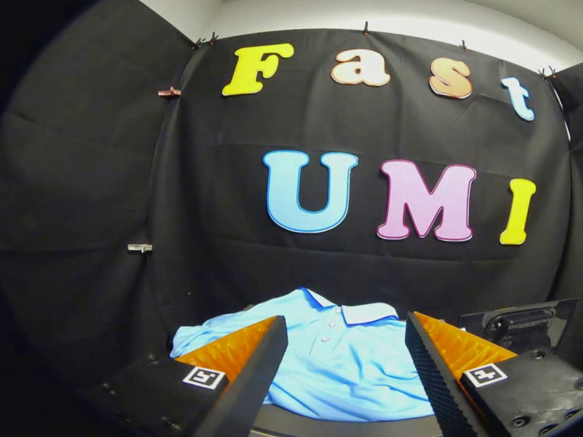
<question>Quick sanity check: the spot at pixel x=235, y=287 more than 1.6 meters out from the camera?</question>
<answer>No</answer>
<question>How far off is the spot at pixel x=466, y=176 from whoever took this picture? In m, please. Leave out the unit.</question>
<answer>0.699</answer>
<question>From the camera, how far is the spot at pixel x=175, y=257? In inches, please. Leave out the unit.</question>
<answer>36.4</answer>
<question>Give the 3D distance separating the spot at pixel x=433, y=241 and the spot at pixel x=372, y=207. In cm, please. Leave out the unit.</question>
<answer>26.2</answer>
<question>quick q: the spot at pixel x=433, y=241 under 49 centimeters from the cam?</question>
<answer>No</answer>
